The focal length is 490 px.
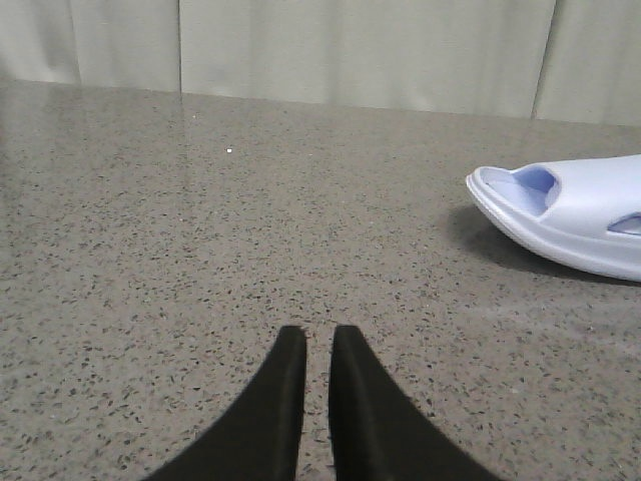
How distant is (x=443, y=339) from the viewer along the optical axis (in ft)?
0.772

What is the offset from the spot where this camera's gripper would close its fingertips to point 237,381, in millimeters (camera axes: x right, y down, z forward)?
(-34, 32, 86)

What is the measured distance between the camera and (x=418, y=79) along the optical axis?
1.991 ft

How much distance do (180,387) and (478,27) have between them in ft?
1.765

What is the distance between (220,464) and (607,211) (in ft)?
0.939

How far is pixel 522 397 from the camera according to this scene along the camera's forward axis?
20.7 cm

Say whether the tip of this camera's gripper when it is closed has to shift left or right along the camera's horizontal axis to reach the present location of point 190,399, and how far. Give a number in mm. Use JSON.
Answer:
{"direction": "left", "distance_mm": 50}

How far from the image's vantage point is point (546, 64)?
60.1 cm

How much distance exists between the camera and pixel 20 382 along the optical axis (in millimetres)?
193

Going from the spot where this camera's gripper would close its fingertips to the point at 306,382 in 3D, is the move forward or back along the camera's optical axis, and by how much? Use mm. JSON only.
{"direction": "forward", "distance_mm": 88}

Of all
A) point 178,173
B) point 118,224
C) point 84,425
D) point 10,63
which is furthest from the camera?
point 10,63

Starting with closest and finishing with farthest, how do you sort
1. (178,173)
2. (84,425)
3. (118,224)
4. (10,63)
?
(84,425) → (118,224) → (178,173) → (10,63)

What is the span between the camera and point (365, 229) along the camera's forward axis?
326mm

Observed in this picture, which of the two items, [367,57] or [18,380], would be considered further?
[367,57]

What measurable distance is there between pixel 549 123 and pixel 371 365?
1.971ft

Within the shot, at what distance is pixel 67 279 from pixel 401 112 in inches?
17.71

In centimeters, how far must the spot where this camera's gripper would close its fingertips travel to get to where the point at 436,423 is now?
9.8

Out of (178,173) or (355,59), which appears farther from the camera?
(355,59)

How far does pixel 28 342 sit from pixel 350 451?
186 mm

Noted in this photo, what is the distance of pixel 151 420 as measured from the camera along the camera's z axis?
18.3 centimetres

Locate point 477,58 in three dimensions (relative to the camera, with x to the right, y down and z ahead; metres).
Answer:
(0.187, -0.195, 0.597)

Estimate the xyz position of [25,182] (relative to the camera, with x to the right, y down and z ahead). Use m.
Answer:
(-0.208, -0.027, 0.351)

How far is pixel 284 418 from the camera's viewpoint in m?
0.075

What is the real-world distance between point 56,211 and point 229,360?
0.178 meters

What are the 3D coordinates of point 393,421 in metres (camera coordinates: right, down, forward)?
(0.011, 0.031, 0.076)

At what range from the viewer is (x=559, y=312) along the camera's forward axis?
26.3cm

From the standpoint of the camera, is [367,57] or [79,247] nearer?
[79,247]
